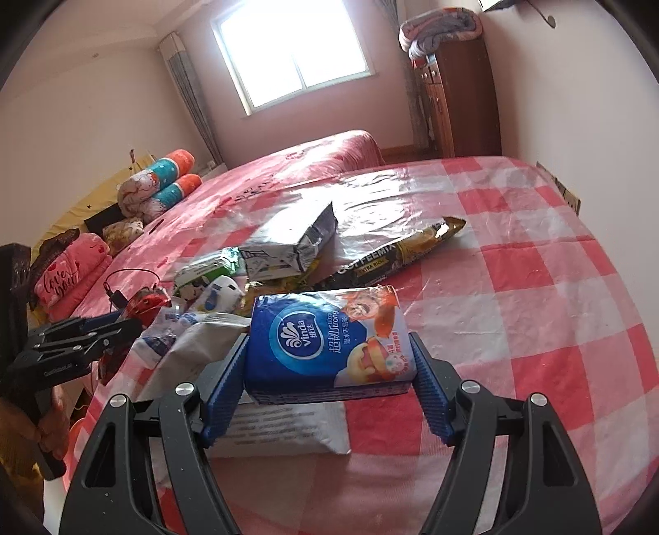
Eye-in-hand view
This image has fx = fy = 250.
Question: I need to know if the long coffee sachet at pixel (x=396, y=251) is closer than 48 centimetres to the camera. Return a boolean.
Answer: true

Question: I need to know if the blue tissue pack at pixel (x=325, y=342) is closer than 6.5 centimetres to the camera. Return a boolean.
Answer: false

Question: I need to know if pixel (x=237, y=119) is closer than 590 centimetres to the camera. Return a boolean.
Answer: true

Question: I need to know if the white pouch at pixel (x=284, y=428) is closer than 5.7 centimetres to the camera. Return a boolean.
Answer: false

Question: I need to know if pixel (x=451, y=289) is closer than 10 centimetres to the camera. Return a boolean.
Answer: false

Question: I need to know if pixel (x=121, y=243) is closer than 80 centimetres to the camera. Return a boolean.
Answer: false

